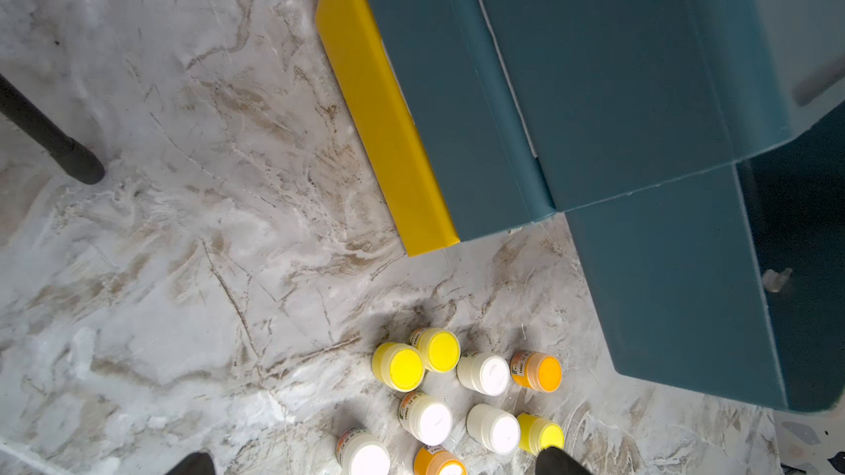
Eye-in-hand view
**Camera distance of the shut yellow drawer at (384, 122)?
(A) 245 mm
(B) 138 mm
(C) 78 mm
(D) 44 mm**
A

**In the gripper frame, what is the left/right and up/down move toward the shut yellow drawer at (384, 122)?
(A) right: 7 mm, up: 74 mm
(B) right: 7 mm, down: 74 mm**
A

